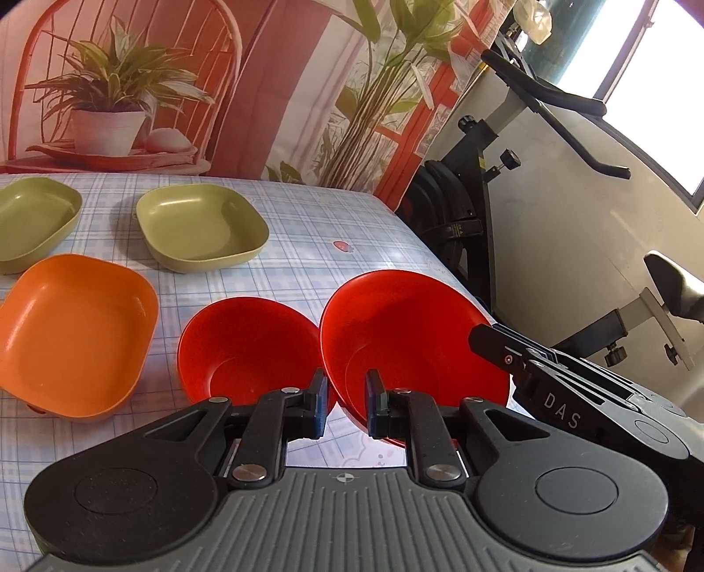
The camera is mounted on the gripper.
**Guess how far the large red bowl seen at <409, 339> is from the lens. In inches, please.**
About 8.5 inches.

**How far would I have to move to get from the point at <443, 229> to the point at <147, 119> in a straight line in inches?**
About 29.0 inches.

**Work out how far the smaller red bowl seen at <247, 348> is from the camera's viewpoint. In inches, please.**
About 10.5 inches.

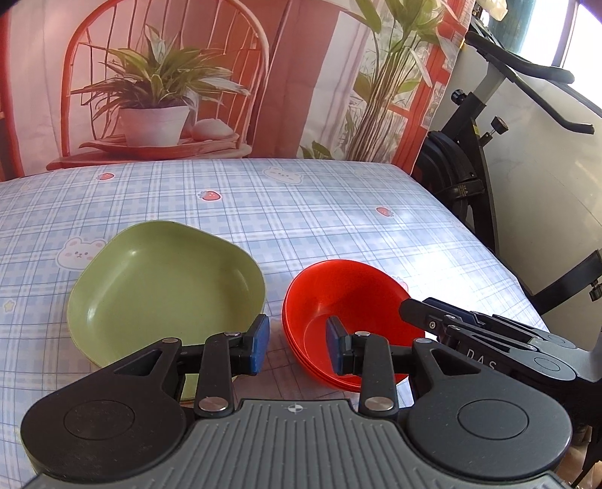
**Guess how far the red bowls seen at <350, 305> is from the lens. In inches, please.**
About 9.8 inches.

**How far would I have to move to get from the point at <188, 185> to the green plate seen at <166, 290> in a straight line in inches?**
About 8.1 inches.

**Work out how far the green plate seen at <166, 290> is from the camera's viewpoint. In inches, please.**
About 8.9 inches.

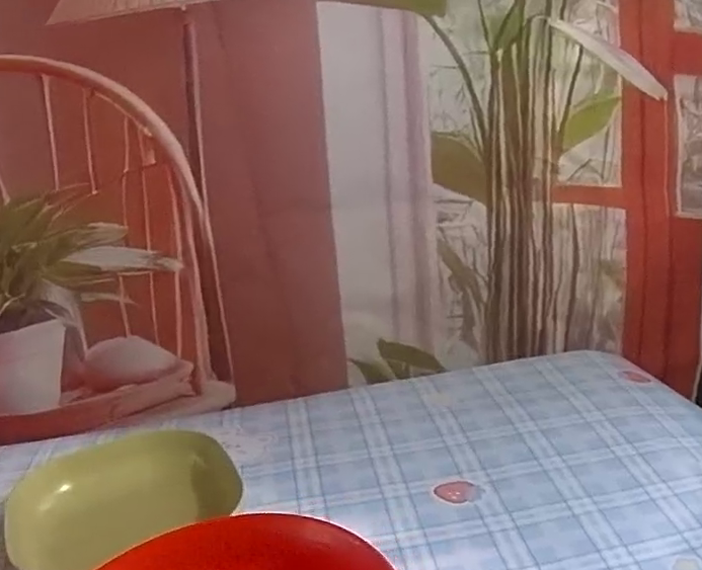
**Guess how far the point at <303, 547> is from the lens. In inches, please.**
About 7.0 inches.

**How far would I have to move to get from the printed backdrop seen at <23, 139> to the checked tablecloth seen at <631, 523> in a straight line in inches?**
About 22.4 inches.

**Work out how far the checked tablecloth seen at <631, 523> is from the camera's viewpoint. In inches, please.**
About 15.6 inches.

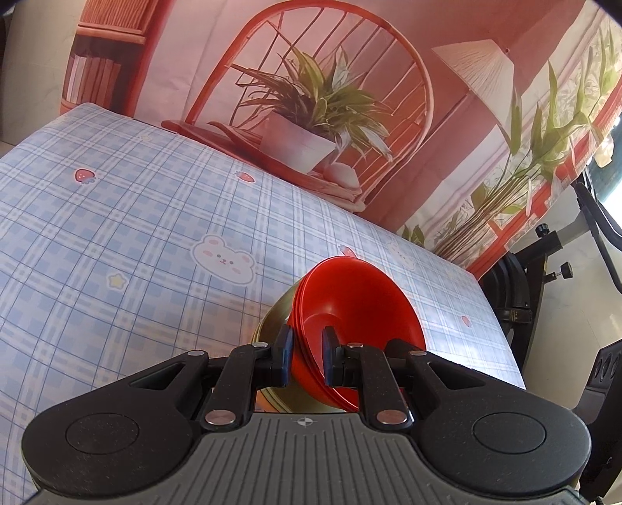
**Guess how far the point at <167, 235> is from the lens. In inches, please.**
About 10.3 inches.

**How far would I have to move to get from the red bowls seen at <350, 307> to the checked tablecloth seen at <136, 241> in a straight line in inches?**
About 7.9 inches.

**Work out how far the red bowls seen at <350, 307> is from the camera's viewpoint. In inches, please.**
About 9.0 inches.

